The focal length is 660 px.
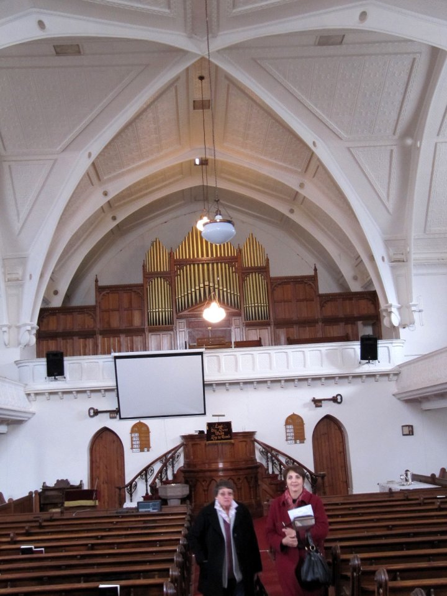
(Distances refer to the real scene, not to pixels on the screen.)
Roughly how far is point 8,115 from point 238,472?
9676mm

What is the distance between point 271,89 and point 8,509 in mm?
11203

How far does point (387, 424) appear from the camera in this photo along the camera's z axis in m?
17.8

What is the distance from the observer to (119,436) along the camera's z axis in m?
17.5

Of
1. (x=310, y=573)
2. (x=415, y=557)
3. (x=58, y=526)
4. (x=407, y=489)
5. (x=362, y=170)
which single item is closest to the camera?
(x=310, y=573)

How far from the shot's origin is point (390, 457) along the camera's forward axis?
1755cm

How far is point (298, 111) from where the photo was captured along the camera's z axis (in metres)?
16.2

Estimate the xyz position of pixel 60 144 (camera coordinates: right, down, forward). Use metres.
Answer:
(-4.03, -3.79, 16.39)

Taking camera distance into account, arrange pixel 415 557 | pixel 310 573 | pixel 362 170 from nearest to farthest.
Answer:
pixel 310 573, pixel 415 557, pixel 362 170

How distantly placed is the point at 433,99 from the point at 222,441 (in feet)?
30.0

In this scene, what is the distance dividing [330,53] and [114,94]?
5082 mm

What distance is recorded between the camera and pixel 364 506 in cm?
945

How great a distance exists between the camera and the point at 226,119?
19.0 m

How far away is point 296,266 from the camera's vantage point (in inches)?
923

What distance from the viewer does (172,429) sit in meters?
17.6

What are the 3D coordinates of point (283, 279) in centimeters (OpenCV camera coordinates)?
(186, -59, 2061)

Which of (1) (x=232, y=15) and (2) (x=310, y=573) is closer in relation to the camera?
(2) (x=310, y=573)

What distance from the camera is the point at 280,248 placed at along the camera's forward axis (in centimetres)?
2367

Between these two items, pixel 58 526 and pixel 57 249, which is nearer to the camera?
pixel 58 526

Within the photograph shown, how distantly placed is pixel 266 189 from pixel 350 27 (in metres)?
9.09

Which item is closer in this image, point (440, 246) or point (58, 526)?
point (58, 526)

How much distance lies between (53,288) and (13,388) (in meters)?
5.33

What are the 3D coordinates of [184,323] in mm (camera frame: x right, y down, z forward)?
(-1207, 789, 20281)
